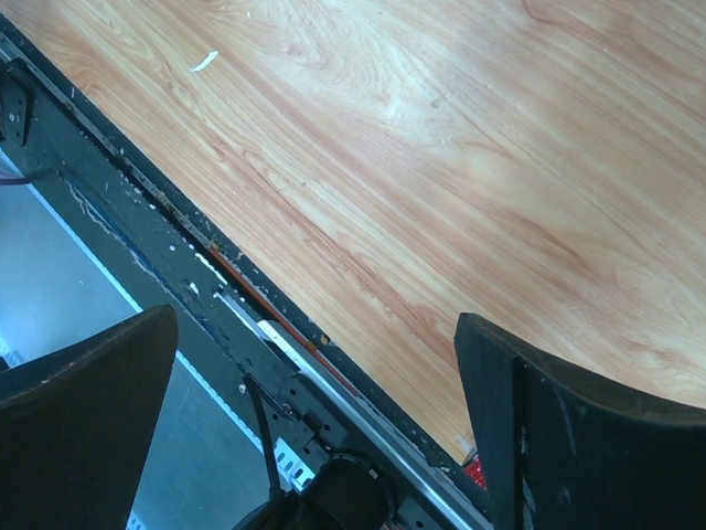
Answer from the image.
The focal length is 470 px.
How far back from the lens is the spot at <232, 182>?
That's 376 millimeters.
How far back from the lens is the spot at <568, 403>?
That's 78 millimeters.
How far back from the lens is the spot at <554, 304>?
That's 272 millimeters.
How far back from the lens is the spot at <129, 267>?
That's 482 millimeters.
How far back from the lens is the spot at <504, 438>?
That's 106 millimeters.
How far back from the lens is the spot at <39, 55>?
That's 478 millimeters.
